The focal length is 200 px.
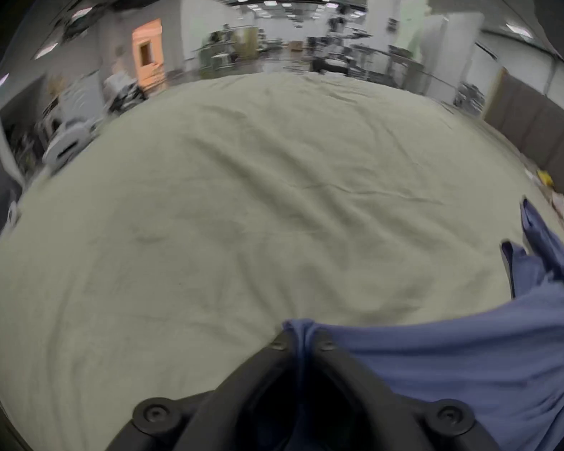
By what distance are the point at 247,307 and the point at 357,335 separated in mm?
67

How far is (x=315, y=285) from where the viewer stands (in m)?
0.123

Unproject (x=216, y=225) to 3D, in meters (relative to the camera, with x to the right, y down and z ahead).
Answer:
(-0.053, 0.000, 0.157)

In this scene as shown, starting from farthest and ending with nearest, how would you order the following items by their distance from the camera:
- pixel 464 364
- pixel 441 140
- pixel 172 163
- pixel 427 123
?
1. pixel 427 123
2. pixel 441 140
3. pixel 172 163
4. pixel 464 364

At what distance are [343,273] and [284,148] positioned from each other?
0.543 ft

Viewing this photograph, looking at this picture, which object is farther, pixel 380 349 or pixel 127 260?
pixel 127 260

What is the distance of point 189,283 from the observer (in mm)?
126

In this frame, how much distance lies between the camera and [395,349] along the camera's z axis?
90 millimetres

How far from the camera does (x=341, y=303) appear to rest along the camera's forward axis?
115mm

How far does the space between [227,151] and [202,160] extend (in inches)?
1.24

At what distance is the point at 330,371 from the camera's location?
65 millimetres

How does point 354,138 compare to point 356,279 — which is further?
point 354,138

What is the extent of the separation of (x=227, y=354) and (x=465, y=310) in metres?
0.170

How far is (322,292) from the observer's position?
120mm

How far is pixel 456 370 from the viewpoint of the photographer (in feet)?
0.237

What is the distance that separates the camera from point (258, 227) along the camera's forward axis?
0.155 metres

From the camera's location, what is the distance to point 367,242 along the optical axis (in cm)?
14.3

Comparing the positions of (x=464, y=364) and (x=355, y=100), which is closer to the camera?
(x=464, y=364)

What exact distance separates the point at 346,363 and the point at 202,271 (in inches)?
4.22

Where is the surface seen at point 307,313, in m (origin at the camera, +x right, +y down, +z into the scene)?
(0.014, 0.052, 0.112)

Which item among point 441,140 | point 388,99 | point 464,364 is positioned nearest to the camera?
point 464,364

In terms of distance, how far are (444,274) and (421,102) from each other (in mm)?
721

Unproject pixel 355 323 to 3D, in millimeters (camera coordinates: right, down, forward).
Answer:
(43, 58, 106)
